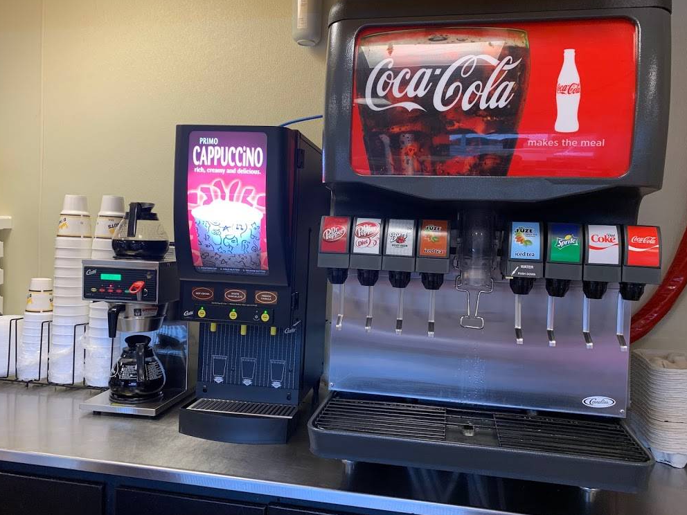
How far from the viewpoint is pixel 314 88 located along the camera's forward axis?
5.77 feet

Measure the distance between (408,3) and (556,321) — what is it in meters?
0.75

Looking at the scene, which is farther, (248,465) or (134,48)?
(134,48)

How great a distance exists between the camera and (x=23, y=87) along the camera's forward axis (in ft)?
6.61

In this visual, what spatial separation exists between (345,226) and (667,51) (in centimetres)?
66

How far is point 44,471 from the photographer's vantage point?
3.97ft

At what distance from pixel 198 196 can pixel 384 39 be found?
552mm

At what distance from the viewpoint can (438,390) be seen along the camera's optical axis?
3.97 feet

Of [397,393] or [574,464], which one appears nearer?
[574,464]

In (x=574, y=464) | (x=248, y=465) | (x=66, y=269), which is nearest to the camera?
(x=574, y=464)

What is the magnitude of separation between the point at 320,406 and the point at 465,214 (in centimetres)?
53

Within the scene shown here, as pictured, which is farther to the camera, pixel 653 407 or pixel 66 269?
pixel 66 269

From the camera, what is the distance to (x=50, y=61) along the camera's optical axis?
1.99 m

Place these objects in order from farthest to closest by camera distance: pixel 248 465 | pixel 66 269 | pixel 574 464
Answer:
pixel 66 269, pixel 248 465, pixel 574 464

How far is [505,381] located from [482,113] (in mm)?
600

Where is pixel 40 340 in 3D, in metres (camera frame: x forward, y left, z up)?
(1.70, 0.99, -0.27)

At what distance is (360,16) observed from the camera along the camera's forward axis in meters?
1.02

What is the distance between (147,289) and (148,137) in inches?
29.7

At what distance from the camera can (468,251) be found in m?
1.12

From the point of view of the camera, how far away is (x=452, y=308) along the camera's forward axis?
1.20 m

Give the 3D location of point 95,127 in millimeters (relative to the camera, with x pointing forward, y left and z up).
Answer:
(1957, 933, 489)

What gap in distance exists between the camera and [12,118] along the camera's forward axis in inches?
80.0

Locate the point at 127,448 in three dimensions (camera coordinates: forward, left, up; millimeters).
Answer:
(1230, 512, -454)
